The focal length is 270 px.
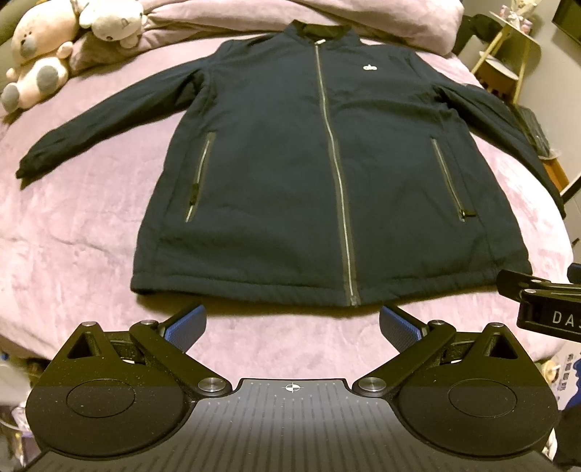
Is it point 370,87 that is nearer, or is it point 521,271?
point 521,271

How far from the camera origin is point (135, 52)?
591mm

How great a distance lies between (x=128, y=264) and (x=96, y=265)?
57 mm

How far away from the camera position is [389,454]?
0.125ft

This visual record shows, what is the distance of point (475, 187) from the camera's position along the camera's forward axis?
33.8 centimetres

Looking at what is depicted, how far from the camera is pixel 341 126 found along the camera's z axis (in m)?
0.392

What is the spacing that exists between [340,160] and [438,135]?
0.199 meters

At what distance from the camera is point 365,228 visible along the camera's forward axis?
1.008ft

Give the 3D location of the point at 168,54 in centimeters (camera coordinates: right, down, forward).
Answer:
(-34.9, -53.1, 58.0)

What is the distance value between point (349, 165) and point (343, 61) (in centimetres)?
33.9

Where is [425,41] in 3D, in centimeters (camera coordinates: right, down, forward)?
(40.8, -60.1, 57.7)

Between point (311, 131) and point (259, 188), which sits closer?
point (259, 188)

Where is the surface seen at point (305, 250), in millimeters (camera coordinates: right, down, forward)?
(16, 11, 291)

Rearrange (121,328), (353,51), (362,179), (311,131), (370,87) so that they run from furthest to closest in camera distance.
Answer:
(353,51) → (370,87) → (311,131) → (362,179) → (121,328)

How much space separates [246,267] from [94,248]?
229 millimetres

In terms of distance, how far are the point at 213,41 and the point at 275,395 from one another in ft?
2.782

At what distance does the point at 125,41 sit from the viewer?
1.767ft

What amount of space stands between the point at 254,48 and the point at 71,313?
24.66 inches

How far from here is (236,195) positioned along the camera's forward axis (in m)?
0.320

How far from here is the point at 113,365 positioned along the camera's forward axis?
0.060 m

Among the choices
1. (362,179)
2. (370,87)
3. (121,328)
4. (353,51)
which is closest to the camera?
(121,328)

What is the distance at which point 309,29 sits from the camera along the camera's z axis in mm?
570

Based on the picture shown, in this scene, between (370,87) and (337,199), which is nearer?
(337,199)
